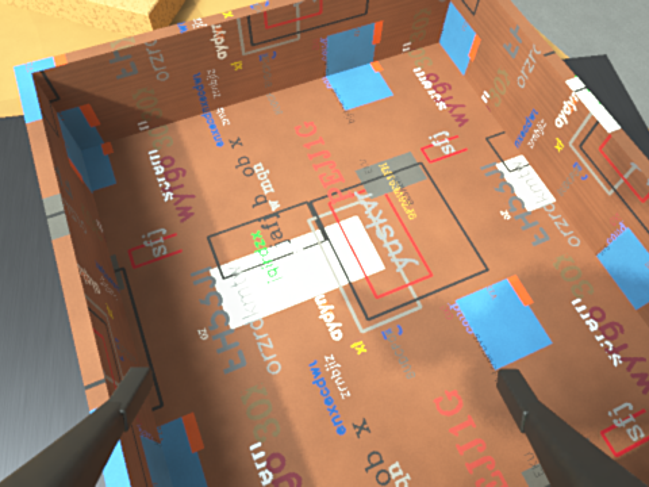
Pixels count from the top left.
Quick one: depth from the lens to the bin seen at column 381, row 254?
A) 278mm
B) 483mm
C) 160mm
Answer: A) 278mm
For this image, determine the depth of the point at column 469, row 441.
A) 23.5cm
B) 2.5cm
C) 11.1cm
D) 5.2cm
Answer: A) 23.5cm
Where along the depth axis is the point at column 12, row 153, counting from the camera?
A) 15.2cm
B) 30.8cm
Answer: B) 30.8cm
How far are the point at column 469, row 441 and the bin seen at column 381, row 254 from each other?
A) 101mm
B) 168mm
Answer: A) 101mm
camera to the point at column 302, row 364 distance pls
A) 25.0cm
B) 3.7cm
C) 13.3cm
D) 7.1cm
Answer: A) 25.0cm
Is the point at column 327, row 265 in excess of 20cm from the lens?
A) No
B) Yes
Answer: B) Yes
